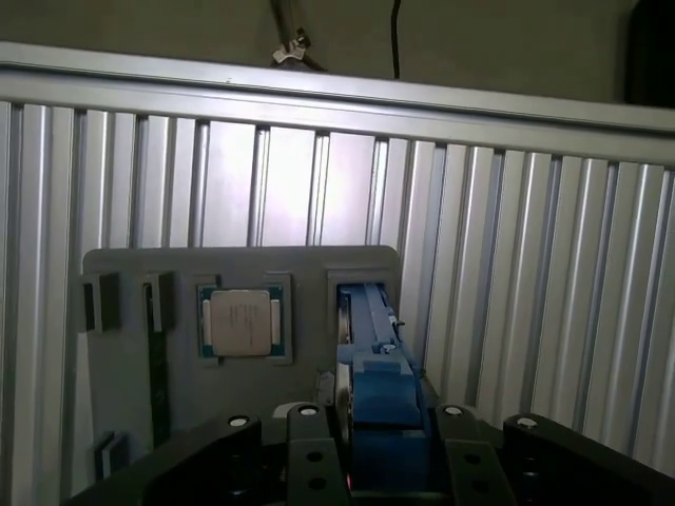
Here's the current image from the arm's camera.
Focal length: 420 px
is the spot at column 257, row 59 further away than 160 cm from cam
Answer in JSON.
=> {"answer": false}
What distance separates the spot at column 558, row 167 from the camera, in cm? Answer in JSON.
=> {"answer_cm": 28.3}
How much is the distance from the spot at column 499, row 35 to the spot at column 576, row 92, in cm? Answer in JSON.
=> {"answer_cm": 24.5}
Compute the norm of the vector from the spot at column 257, row 59 to the spot at column 558, row 167. Measure in cm. Answer in JSON.
=> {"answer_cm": 90.5}
